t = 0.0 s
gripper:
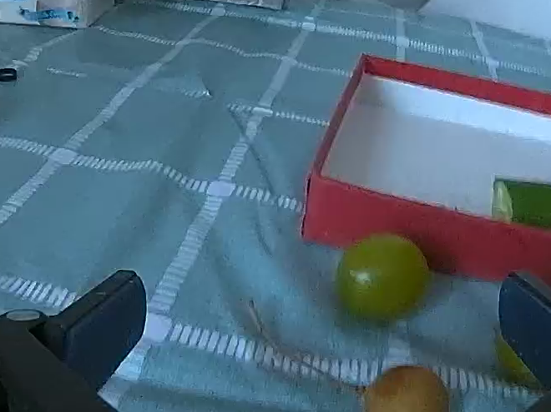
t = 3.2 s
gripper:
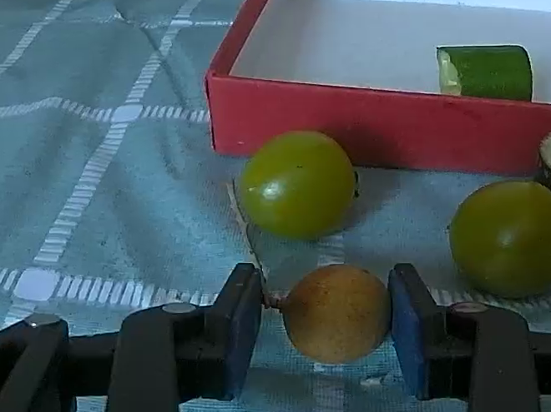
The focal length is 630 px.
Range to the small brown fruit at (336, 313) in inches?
5.3 in
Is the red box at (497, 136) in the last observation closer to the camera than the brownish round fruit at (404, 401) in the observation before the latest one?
no
